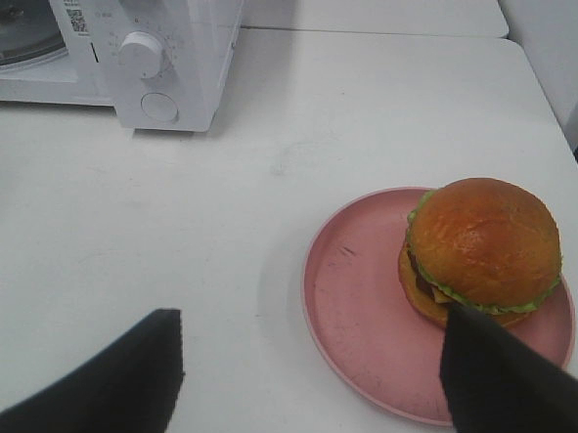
tool-frame planar TCP move to the round pink plate at pixel (378, 344) (centimetres; positive means left and down): -5.5, 15.5
L/R offset from the gripper to the round button at pixel (159, 107) (centimetres; positive means left): 14.7
wrist image vertical delta from the gripper's centerline to the microwave at pixel (151, 59) (centimetres; count down as positive): -4.6
